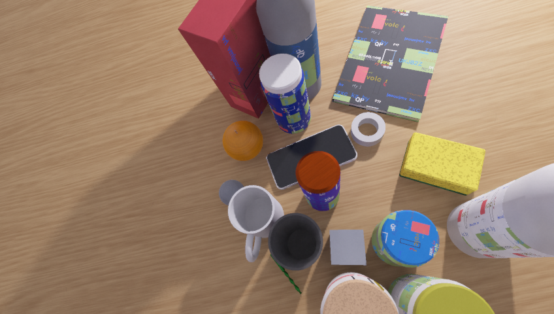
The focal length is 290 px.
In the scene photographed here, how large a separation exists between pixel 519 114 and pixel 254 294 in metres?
0.492

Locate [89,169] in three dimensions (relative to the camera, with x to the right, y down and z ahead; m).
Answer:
(-0.370, 0.024, 0.567)

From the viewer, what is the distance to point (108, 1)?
2.402 feet

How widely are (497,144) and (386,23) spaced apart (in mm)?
282

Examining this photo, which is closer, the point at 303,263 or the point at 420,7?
the point at 303,263

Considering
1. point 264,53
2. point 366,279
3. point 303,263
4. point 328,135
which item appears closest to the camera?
point 366,279

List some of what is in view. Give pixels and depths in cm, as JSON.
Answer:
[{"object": "jar", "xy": [286, 92], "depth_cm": 38.5}, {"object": "phone", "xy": [317, 141], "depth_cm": 48.5}, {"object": "can", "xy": [319, 180], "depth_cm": 33.3}, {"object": "sponge", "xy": [443, 163], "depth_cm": 40.6}]

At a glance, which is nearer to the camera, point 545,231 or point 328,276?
point 545,231

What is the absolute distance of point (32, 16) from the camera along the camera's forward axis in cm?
77.4

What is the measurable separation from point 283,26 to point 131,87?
1.363 feet

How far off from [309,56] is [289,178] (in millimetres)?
192

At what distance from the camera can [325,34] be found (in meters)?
0.566

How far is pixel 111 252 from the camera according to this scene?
498 millimetres

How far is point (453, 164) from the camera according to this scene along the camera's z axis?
0.403 metres

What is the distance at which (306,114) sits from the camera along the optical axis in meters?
0.463

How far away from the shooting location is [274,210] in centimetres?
39.0

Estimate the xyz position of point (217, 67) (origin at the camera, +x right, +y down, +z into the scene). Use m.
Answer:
(-0.086, -0.129, 0.414)

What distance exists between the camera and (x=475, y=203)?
33.7 centimetres
